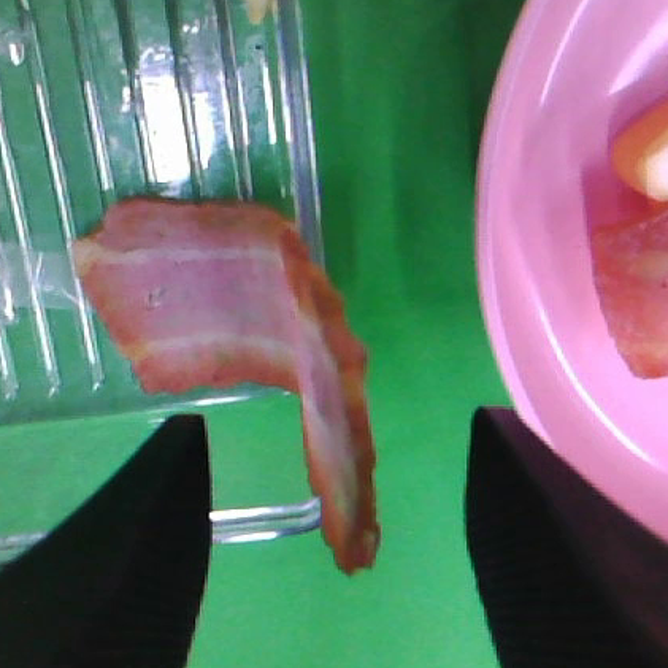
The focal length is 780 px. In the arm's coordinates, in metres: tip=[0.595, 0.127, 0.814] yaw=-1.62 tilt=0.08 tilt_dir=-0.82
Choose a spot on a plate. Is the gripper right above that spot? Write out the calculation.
Plate: at (643, 2)
Going straight down, the gripper lands at: (334, 467)
Offset right in the picture ~ 0.071 m
Offset up in the picture ~ 0.071 m
Picture right, in the arm's axes = (cos(yaw), sin(yaw)) = (cos(-1.62), sin(-1.62)) = (-0.049, -0.999)
Picture up, in the arm's axes = (-sin(yaw), cos(yaw)) = (0.999, -0.049)
Move = offset right * picture right + offset up * picture up = 0.071 * (-0.049, -0.999) + 0.071 * (0.999, -0.049) = (0.067, -0.074) m
New position = tip + move = (0.595, 0.127) + (0.067, -0.074) = (0.662, 0.053) m
Distance to move = sqrt(0.067**2 + (-0.074)**2) = 0.100 m
Lined up (within 0.02 m)? 0.100 >= 0.02, so no
